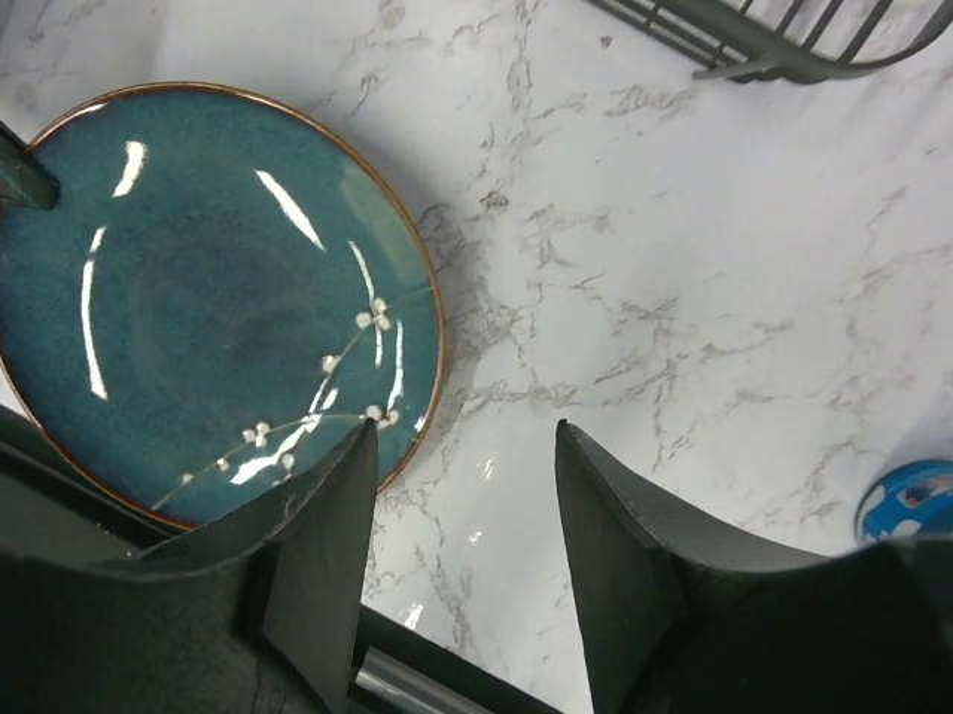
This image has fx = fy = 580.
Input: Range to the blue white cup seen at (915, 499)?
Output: 9.7 in, roughly.
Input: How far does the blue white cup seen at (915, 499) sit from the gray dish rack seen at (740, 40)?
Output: roughly 8.2 in
